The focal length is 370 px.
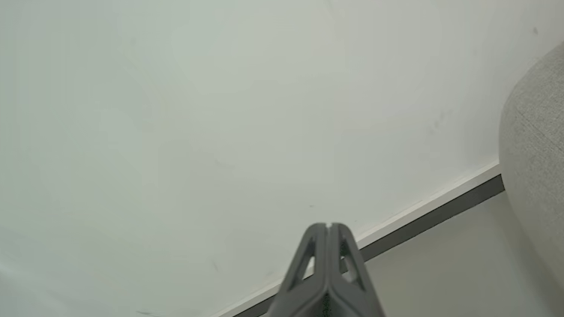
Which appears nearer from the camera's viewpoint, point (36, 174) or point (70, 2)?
point (70, 2)

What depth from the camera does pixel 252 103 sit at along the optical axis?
650mm

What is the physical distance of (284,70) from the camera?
2.028 feet

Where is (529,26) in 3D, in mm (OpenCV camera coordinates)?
(378, -206, 540)

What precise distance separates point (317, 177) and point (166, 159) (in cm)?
28.2

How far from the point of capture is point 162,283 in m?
0.881

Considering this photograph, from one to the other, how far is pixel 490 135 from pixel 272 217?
44.9 cm

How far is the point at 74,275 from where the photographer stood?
894 millimetres

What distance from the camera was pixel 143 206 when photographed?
30.60 inches

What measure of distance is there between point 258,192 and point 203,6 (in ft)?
1.079

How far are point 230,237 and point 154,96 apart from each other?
318mm

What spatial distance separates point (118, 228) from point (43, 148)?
0.205 meters

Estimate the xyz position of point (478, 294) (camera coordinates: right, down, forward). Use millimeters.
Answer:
(329, 226, 553)

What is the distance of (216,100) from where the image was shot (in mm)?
655

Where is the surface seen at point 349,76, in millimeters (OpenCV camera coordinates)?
(109, -134, 610)

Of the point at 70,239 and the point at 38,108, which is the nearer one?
the point at 38,108

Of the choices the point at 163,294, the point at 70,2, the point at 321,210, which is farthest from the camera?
the point at 163,294

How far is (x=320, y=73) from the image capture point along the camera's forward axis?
0.614m

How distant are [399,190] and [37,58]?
65.7 cm

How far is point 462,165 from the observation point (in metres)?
0.658

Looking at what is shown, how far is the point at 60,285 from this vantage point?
3.007 ft

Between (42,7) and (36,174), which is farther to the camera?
(36,174)

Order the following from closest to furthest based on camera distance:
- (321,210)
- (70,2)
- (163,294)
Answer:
(70,2)
(321,210)
(163,294)
